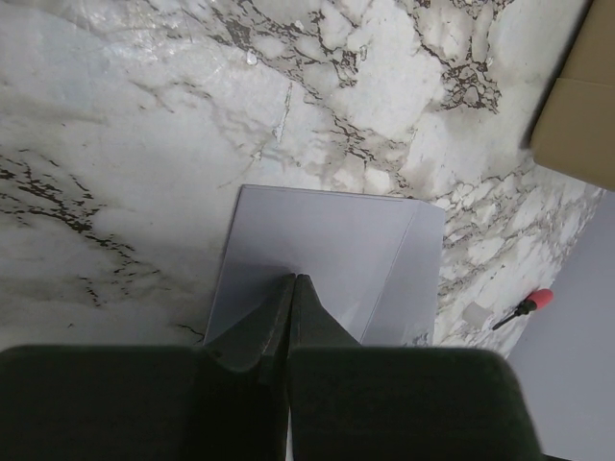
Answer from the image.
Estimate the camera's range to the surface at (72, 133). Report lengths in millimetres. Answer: 80 mm
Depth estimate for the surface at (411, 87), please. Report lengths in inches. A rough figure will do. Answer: 6 in
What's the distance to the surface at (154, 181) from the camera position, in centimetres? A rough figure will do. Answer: 10 cm
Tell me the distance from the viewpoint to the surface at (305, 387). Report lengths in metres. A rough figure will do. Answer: 0.03 m
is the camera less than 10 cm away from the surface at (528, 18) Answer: No
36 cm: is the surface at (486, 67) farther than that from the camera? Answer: No
